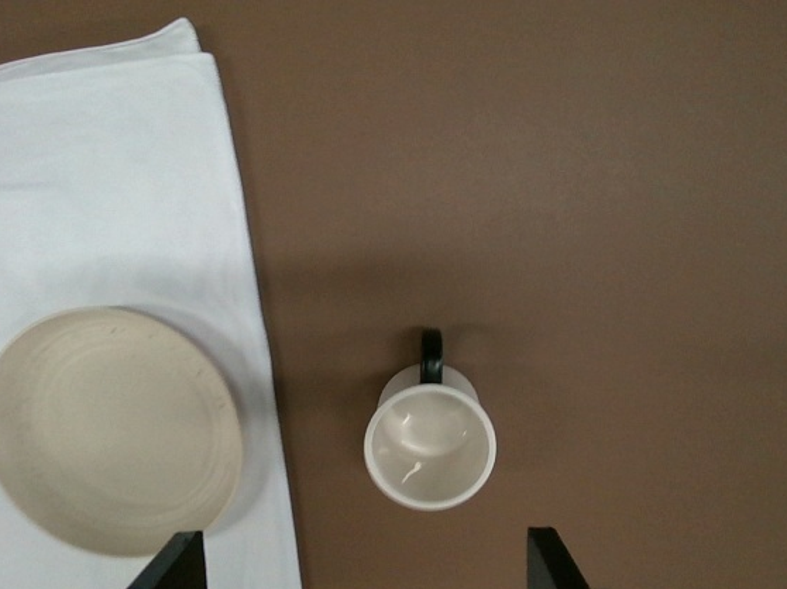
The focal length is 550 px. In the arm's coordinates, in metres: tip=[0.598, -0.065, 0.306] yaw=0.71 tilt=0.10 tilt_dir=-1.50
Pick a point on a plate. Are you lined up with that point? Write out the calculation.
Plate: pixel (112, 436)
Where the gripper would land: (406, 342)
Offset right in the image: about -0.259 m
Offset up in the image: about -0.081 m
Image right, in the arm's axes = (cos(yaw), sin(yaw)) = (cos(0.71), sin(0.71)) = (0.758, 0.652)
Image up, in the arm's axes = (-sin(yaw), cos(yaw)) = (-0.652, 0.758)
Move = offset right * image right + offset up * image up = -0.259 * (0.758, 0.652) + (-0.081) * (-0.652, 0.758) = (-0.144, -0.230) m
Target = tip + move = (0.598, -0.065) + (-0.144, -0.230) = (0.454, -0.295) m
Length of the move = sqrt((-0.144)^2 + (-0.230)^2) = 0.271 m
Lined up (within 0.02 m)? 0.271 >= 0.02, so no
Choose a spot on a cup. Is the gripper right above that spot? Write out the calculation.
Cup: pixel (429, 437)
Where the gripper would land: (406, 342)
Offset right in the image: about 0.019 m
Offset up in the image: about -0.082 m
Image right, in the arm's axes = (cos(yaw), sin(yaw)) = (cos(0.71), sin(0.71)) = (0.758, 0.652)
Image up, in the arm's axes = (-sin(yaw), cos(yaw)) = (-0.652, 0.758)
Move = offset right * image right + offset up * image up = 0.019 * (0.758, 0.652) + (-0.082) * (-0.652, 0.758) = (0.068, -0.050) m
Target = tip + move = (0.598, -0.065) + (0.068, -0.050) = (0.666, -0.115) m
Length of the move = sqrt(0.068^2 + (-0.050)^2) = 0.084 m
Lined up (within 0.02 m)? 0.084 >= 0.02, so no
